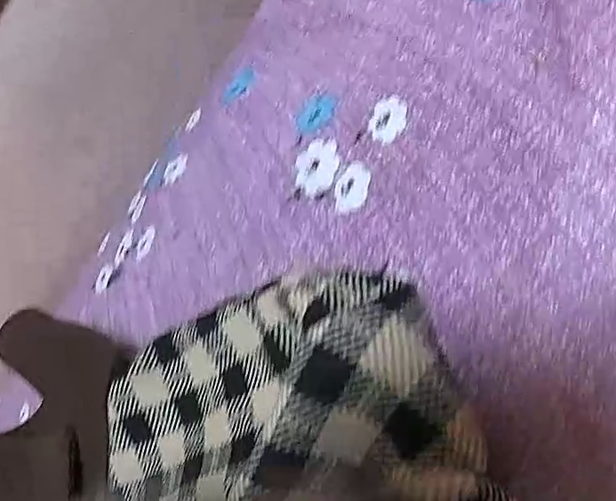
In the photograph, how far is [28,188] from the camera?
368 mm

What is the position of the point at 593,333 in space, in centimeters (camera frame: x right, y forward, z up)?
(6.8, 11.6, -1.5)

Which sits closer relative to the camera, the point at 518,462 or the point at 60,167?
the point at 518,462

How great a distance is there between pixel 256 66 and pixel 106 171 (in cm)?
14.5

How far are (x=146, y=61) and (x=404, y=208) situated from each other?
243 mm

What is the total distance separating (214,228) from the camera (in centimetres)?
26.4

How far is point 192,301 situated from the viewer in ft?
0.83

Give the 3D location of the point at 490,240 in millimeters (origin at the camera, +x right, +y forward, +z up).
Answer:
(51, 148, 5)

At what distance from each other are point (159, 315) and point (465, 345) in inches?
6.96

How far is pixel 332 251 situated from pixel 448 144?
0.183 ft

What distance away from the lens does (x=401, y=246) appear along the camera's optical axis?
171mm

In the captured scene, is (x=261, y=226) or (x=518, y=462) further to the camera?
(x=261, y=226)

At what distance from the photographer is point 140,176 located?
383 mm

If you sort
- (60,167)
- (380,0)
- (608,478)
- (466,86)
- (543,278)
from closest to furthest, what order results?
(608,478) < (543,278) < (466,86) < (380,0) < (60,167)

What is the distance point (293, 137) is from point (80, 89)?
18.7 centimetres

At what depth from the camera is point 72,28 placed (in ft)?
1.05

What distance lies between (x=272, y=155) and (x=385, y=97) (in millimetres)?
65

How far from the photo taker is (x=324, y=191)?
0.21 metres

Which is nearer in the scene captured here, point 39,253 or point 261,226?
point 261,226

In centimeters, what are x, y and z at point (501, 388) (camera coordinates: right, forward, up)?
(4.9, 12.7, -3.1)

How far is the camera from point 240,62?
32.5cm

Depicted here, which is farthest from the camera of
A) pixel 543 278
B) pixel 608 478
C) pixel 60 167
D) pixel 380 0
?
pixel 60 167

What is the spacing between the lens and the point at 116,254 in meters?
0.35
